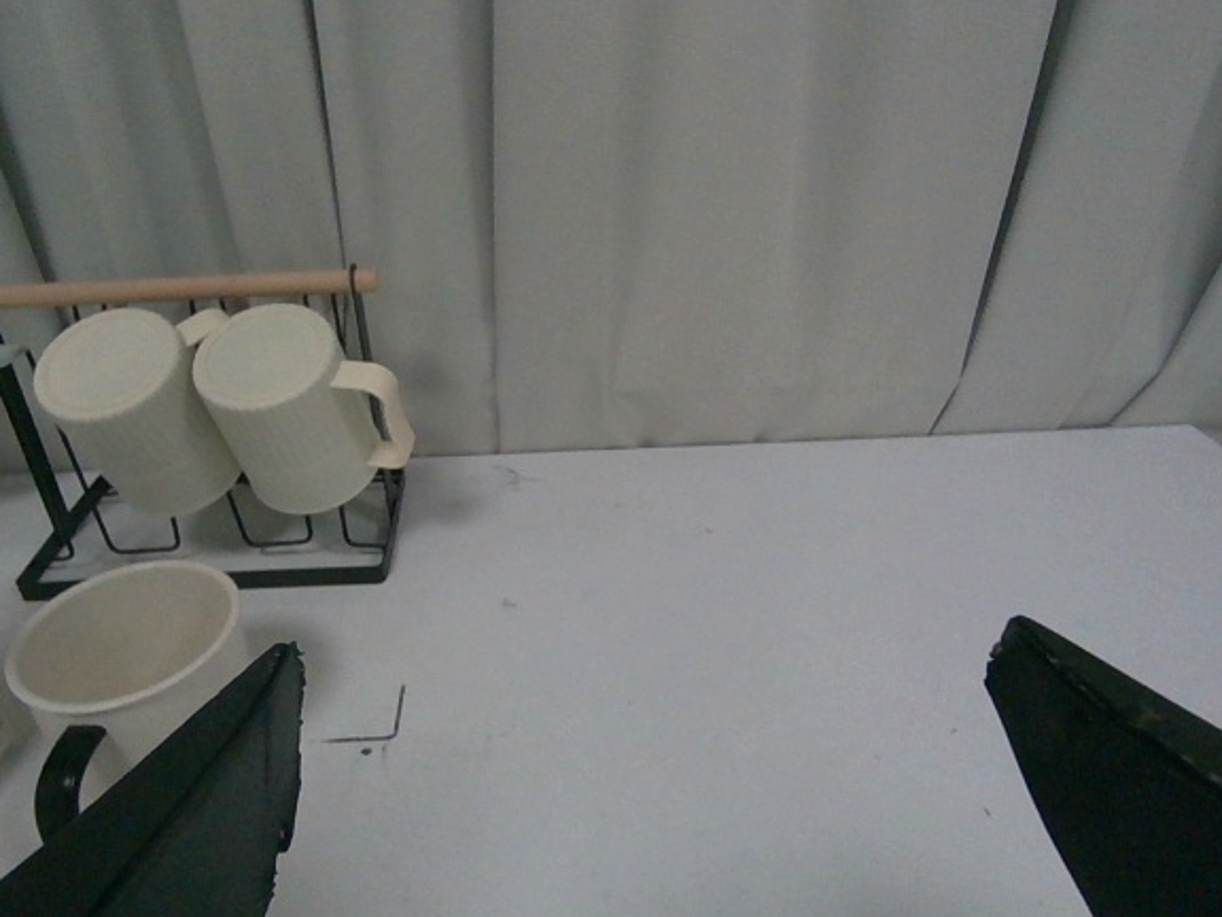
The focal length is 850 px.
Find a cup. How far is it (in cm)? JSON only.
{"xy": [111, 378], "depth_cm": 42.5}
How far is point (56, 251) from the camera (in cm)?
54.3
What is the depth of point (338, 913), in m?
0.345
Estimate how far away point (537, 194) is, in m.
0.518
